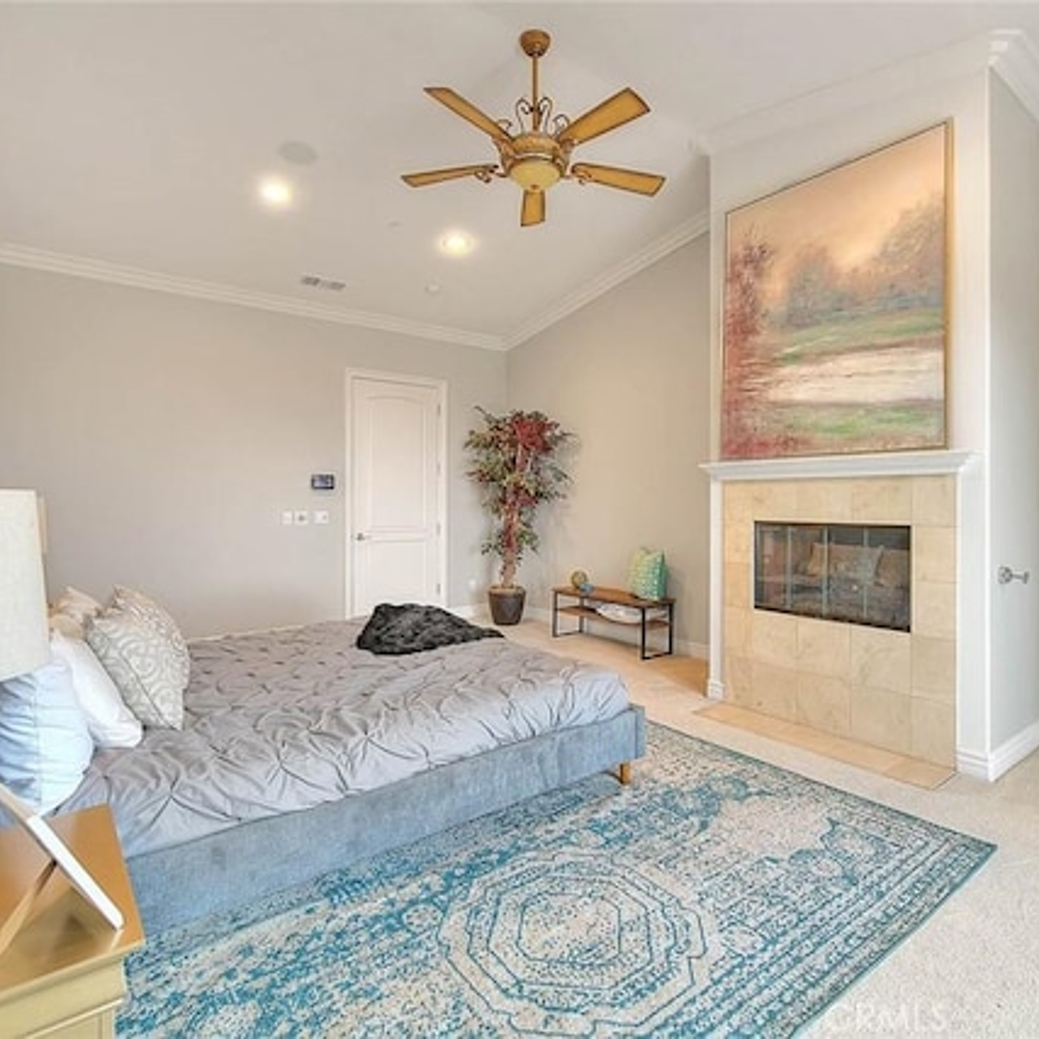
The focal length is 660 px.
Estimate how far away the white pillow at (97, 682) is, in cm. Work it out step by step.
Edge pixels: (57, 629), (113, 748)
True size ≈ 40.0 cm
Size in pixels = √((113 - 57)² + (748 - 629)²) = 132 px
Depth = focal length · true size / size in pixels = 660 · 40.0 / 132 = 200.0 cm
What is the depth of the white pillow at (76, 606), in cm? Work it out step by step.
Edge pixels: (57, 596), (95, 615)
True size ≈ 16.7 cm
Size in pixels = √((95 - 57)² + (615 - 596)²) = 42 px
Depth = focal length · true size / size in pixels = 660 · 16.7 / 42 = 262.4 cm
